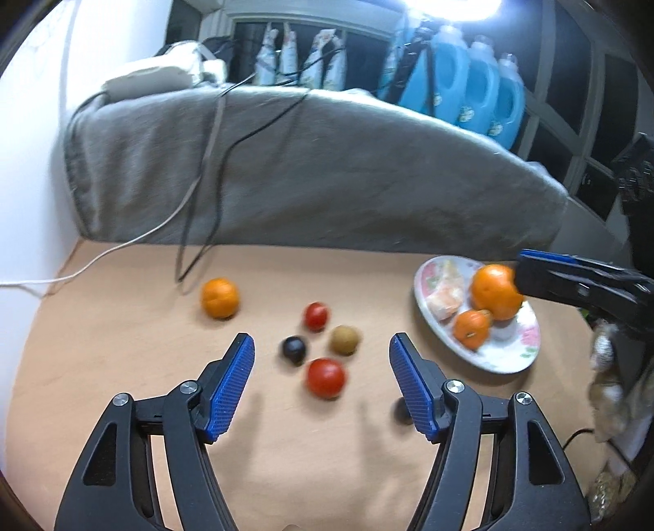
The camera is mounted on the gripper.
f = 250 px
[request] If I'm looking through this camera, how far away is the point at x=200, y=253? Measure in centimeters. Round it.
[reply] Roughly 27 centimeters.
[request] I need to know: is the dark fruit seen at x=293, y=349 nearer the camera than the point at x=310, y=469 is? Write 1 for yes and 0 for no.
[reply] 0
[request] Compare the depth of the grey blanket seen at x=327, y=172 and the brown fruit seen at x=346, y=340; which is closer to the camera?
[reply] It's the brown fruit.
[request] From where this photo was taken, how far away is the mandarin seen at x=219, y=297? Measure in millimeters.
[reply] The depth is 207 millimeters.
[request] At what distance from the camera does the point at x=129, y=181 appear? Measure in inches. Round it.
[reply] It's 8 inches away.
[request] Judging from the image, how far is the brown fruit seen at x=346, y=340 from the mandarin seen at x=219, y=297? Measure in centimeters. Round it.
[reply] That's roughly 11 centimeters.
